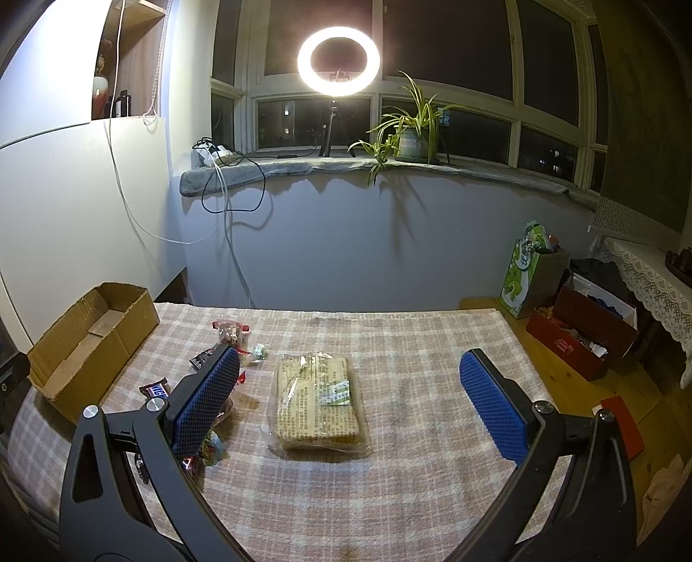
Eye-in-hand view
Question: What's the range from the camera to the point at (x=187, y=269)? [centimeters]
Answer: 82.8cm

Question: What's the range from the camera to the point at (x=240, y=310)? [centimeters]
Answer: 41.8cm

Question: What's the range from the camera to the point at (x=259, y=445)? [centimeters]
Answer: 21.7cm

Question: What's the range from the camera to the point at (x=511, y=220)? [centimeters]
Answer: 74.7cm

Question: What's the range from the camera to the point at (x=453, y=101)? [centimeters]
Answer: 122.4cm

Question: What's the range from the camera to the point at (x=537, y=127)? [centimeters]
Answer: 122.3cm

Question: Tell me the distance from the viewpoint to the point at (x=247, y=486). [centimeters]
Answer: 17.3cm

